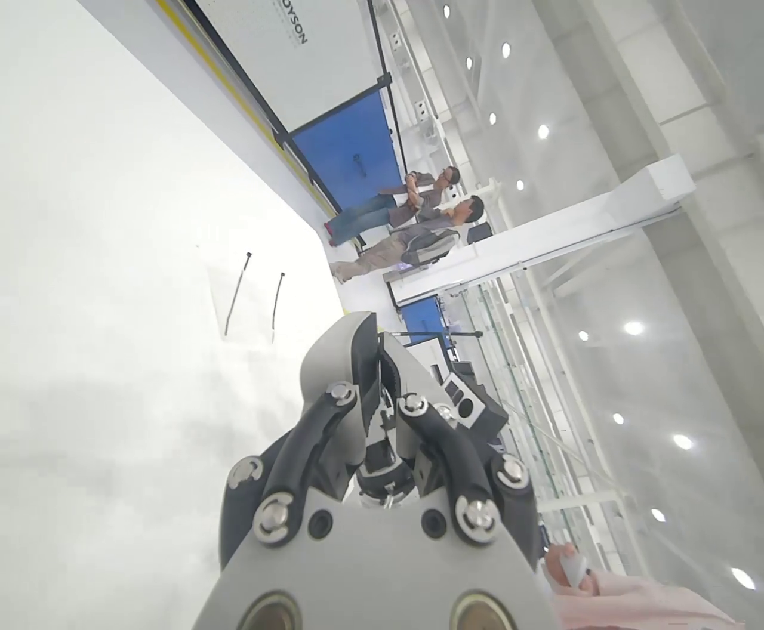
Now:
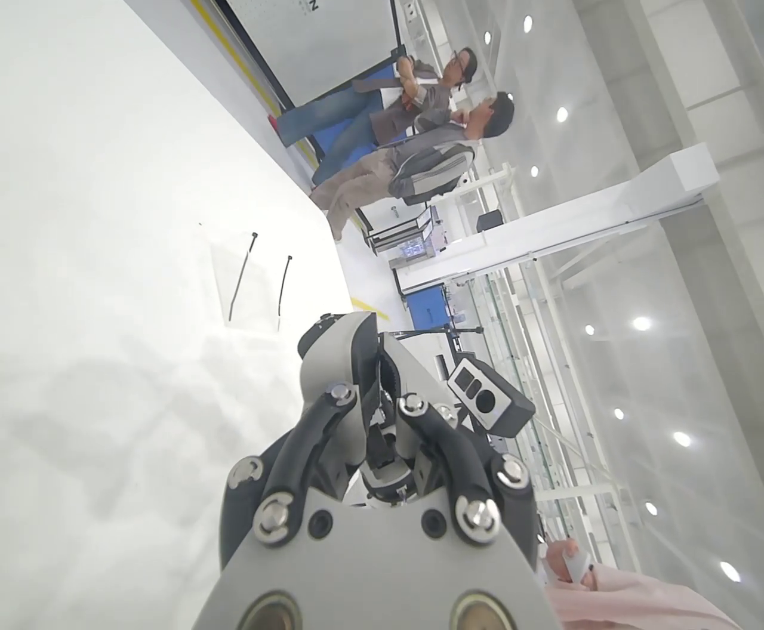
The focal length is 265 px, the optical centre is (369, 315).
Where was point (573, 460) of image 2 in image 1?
[576, 468]
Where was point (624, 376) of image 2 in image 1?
[620, 381]
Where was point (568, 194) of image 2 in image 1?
[554, 205]
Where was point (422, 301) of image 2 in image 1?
[417, 313]
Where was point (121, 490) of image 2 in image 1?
[123, 497]
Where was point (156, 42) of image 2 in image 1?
[157, 84]
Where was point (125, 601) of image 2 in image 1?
[126, 606]
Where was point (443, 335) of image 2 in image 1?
[437, 346]
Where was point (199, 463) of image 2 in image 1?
[196, 473]
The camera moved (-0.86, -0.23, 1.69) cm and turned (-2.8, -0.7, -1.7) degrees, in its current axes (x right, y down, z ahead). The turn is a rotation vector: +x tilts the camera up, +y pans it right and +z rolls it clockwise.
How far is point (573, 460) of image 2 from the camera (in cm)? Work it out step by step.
Same point in image 1: (576, 468)
Lens distortion: small
Without the rotation = (576, 468) rotated by (2.8, 0.7, 1.7) degrees = (571, 458)
Shift in x = 571 − 573 = -2 px, too small to triangulate
Estimated depth ≈ 389.0 cm
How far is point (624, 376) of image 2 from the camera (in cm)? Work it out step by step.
Same point in image 1: (620, 381)
Lens distortion: small
Without the rotation = (620, 381) rotated by (2.8, 0.7, 1.7) degrees = (621, 376)
Shift in x = 621 − 624 = -3 px, too small to triangulate
Estimated depth ≈ 315.9 cm
